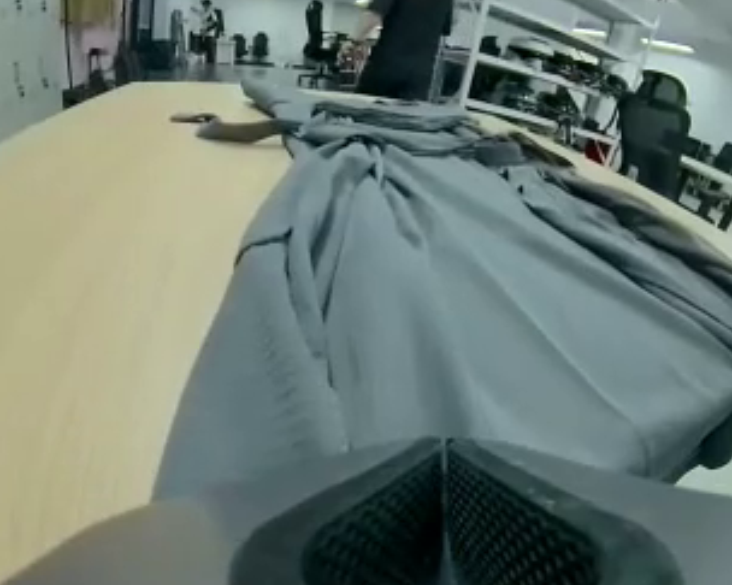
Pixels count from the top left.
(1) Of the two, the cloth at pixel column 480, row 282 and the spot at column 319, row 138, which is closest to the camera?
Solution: The cloth at pixel column 480, row 282
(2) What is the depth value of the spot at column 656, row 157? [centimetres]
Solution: Roughly 132.3 centimetres
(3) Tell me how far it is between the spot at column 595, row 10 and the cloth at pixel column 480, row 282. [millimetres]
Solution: Roughly 4112 millimetres
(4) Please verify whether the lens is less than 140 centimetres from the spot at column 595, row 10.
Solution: No
